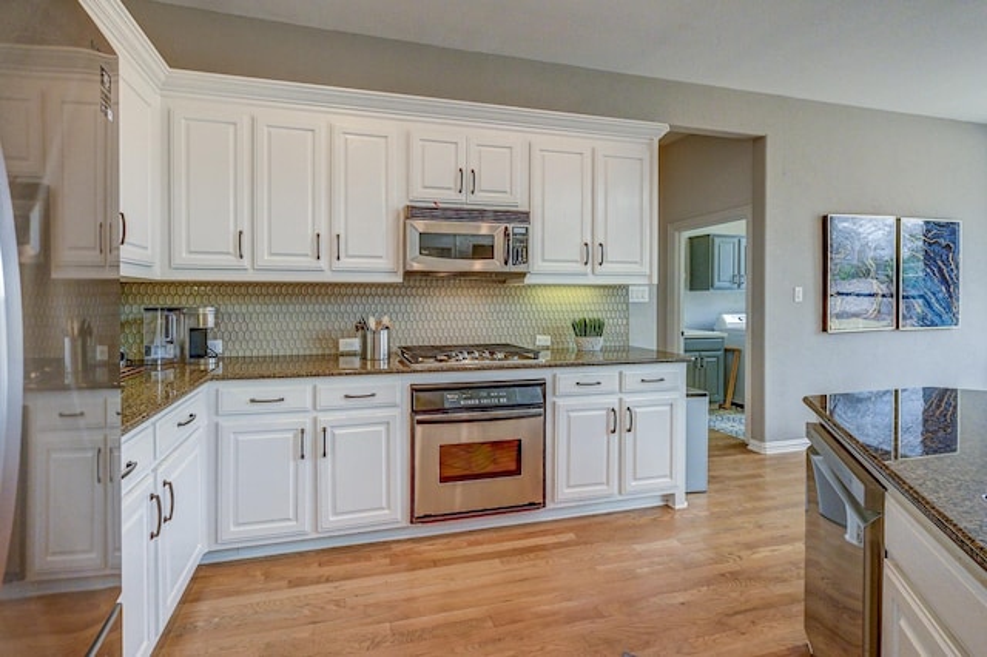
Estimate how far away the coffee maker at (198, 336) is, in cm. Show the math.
Opposite edges: (200, 305), (200, 359)
Real size ~ 29.1 cm
Size in pixels = 359 - 305 = 54 px
Focal length ~ 530 px
Distance = focal length * real size / size in pixels = 530 * 29.1 / 54 = 285.6 cm
